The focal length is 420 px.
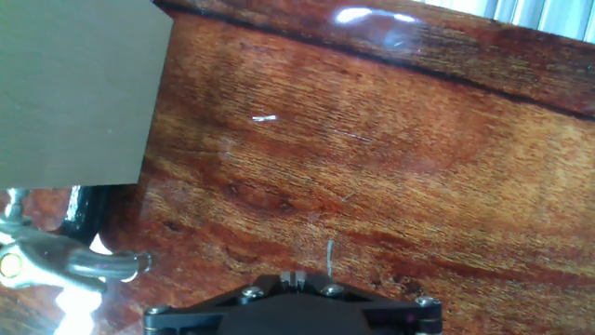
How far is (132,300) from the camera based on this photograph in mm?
421

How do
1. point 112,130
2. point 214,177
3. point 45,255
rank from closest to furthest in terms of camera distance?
point 45,255 → point 112,130 → point 214,177

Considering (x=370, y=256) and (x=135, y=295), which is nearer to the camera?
(x=370, y=256)

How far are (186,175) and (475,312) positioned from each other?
11.68 inches

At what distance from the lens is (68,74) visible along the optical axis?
11.58 inches

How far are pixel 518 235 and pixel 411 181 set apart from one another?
0.102 m

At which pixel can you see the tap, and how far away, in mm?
[56, 261], 266 mm

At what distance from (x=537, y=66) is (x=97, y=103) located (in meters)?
0.373

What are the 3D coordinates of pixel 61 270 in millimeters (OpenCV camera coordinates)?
(-149, 67, 264)

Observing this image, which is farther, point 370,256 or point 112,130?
point 370,256

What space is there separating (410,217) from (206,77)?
0.237 metres

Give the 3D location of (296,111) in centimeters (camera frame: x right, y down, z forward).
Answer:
(-0.4, -5.0, 40.2)

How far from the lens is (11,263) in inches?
9.77

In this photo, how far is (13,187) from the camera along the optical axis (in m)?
0.269

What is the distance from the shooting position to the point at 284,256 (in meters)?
0.400

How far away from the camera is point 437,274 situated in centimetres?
37.9

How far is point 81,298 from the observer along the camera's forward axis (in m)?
0.429

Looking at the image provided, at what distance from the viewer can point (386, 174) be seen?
1.272 feet
